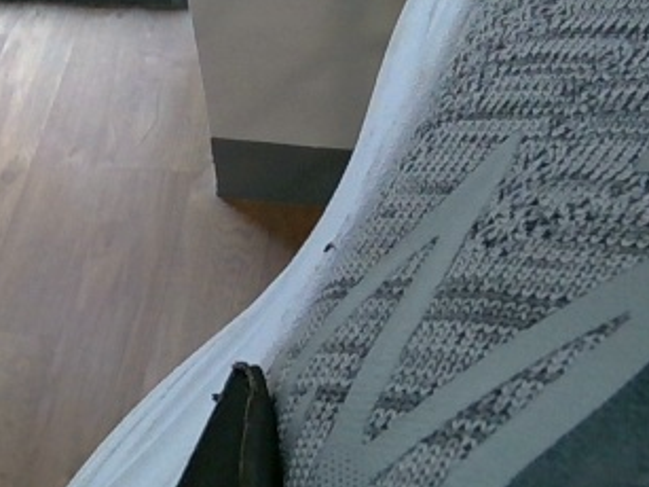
Given the spot at pixel (328,452) and the spot at pixel (119,310), the farther one from the lens is the spot at pixel (119,310).
The spot at pixel (100,153) lies at a distance from the spot at pixel (328,452) of about 972 mm.
Of the spot at pixel (100,153) and the spot at pixel (417,466), the camera is closer to the spot at pixel (417,466).
The spot at pixel (643,151) lies at roughly 86 mm from the camera.
The distance between the lens and the spot at pixel (229,384) is 97 mm.
The spot at pixel (455,272) has a depth from the camera of 86 mm.
